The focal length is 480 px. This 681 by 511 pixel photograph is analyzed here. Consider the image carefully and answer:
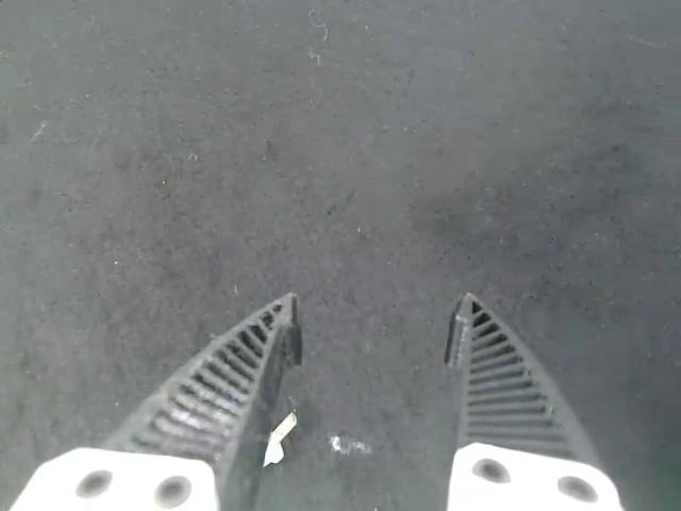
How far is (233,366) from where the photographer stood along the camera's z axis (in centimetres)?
10.3

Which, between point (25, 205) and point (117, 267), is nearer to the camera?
point (117, 267)

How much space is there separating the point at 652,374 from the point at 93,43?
1.050ft

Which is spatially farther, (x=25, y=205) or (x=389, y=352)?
(x=25, y=205)

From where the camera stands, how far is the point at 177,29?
0.266 meters

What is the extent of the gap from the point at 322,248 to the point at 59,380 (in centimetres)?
14.3

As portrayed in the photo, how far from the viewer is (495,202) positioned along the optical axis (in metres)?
0.207

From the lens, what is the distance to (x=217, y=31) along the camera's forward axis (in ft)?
0.852

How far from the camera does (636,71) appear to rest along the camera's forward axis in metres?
0.205

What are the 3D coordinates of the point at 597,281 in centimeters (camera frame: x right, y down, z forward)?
(10.3, 1.3, 19.0)

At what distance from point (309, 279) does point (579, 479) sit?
0.500 feet

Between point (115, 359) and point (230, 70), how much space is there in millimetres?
155

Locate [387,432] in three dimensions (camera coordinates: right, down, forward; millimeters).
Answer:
(21, 74, 194)

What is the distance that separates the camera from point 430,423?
7.53 inches

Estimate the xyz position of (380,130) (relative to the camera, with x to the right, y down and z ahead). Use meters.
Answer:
(0.021, -0.055, 0.227)

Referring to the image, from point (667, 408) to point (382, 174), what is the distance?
0.143 m

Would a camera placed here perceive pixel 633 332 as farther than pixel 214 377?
Yes

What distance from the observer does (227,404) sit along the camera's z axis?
92 mm

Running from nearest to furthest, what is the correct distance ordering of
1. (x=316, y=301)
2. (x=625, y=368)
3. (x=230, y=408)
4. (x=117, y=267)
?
(x=230, y=408), (x=625, y=368), (x=316, y=301), (x=117, y=267)

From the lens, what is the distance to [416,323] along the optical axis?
7.95 inches

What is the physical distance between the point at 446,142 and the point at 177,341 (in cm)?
15.3

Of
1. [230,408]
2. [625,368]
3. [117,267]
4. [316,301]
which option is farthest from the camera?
[117,267]

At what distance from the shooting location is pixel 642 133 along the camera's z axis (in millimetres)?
199
